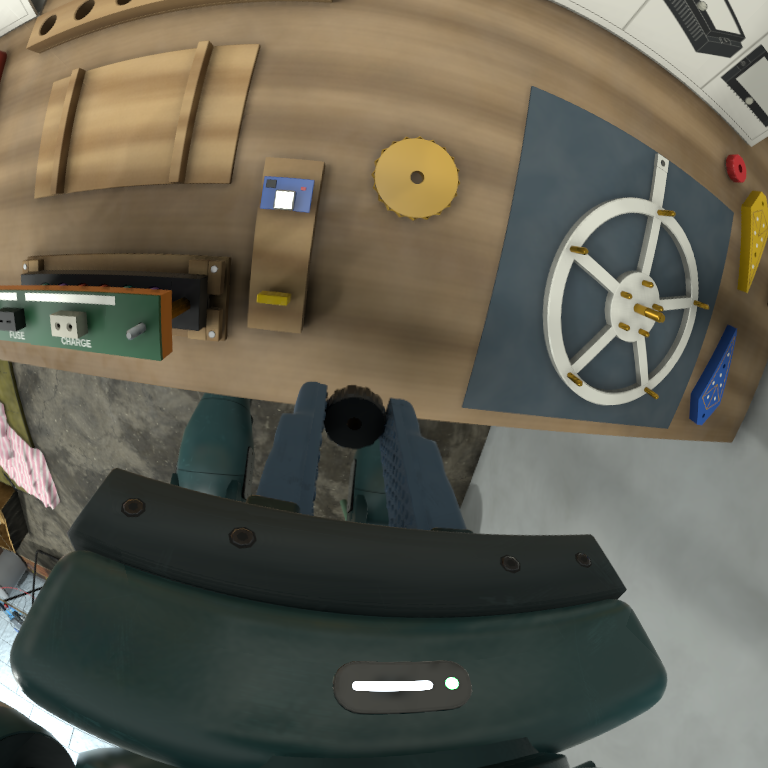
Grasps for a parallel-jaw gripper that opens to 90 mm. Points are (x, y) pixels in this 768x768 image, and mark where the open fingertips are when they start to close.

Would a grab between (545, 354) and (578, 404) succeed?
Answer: No

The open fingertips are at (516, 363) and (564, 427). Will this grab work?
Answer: No

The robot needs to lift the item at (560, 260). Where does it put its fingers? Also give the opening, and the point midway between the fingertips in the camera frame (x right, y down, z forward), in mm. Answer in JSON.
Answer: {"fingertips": [[631, 345], [652, 269]], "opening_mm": 67, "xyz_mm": [213, -63, 237]}

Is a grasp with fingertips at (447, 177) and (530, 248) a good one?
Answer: No

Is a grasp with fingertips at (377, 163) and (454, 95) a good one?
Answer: No

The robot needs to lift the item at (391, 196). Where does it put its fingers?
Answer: [[374, 135], [454, 222]]

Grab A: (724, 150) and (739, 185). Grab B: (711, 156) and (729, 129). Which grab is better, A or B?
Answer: A

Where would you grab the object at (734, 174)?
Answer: [[727, 144], [735, 192]]

